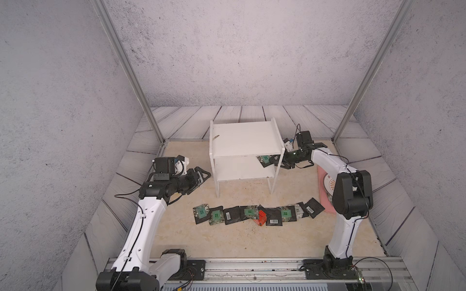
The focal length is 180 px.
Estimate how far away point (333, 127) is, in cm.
121.7
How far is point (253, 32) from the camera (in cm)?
80.2
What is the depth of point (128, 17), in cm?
75.9
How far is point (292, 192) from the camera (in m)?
0.983
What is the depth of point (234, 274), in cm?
74.0
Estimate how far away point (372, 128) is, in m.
0.935
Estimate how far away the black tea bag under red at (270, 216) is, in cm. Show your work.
True size ≈ 8.9 cm
Edges: (270, 206), (270, 225)
Size in the image = 225 - 206 = 19 px
Distance from the camera = focal length · true size / size in the image = 180 · 8.9 / 19 = 84.3 cm
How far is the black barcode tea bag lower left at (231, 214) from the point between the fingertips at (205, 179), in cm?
25.7
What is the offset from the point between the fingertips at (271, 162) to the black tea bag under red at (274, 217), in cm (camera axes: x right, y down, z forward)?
0.4, 26.4, -5.3
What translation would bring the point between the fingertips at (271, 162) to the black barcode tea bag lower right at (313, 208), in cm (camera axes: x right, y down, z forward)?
20.3, 22.5, -2.9
